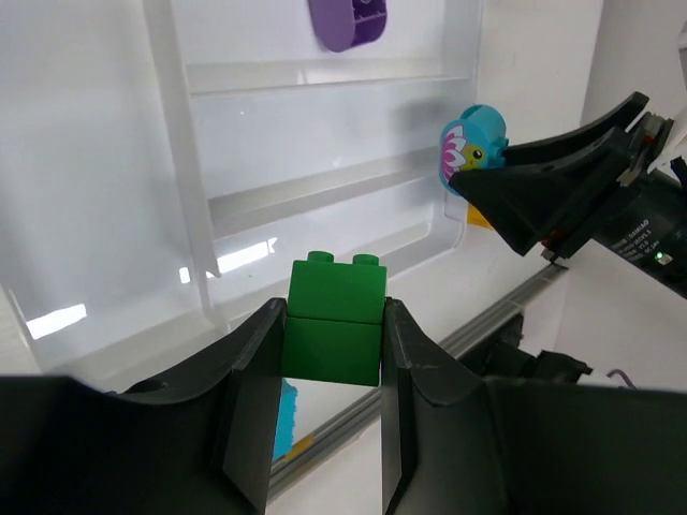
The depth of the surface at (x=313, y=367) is 5.3 inches.
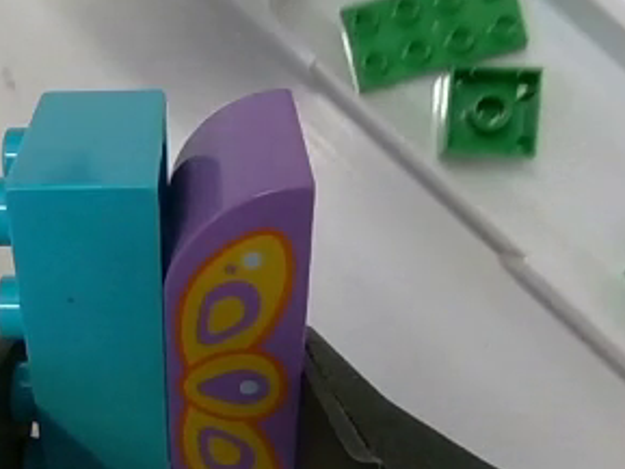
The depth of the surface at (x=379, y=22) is 12.8 inches.
